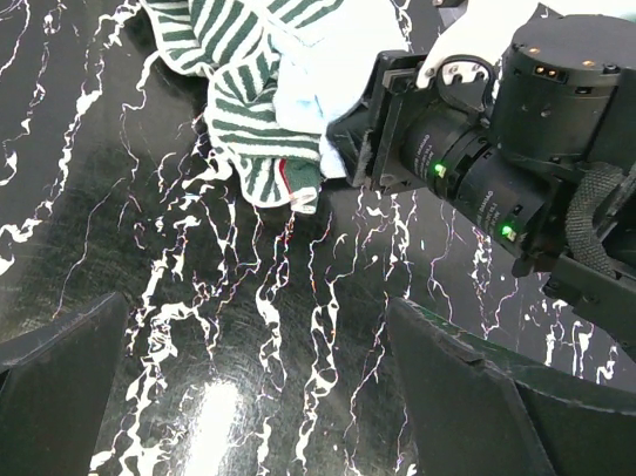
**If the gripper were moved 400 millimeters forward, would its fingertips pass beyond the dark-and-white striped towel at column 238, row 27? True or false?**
true

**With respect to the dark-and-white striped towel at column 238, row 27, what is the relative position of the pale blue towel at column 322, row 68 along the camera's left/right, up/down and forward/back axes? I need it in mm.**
right 69 millimeters, down 45 millimeters, back 23 millimeters

